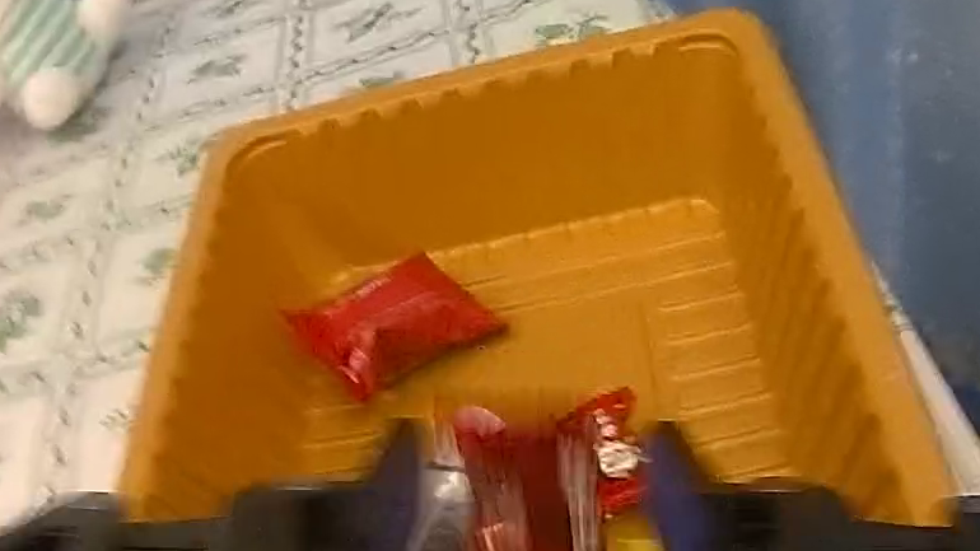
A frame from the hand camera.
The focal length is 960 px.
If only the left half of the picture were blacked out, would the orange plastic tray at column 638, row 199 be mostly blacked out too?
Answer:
No.
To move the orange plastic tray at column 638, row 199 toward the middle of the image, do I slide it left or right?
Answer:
Left.
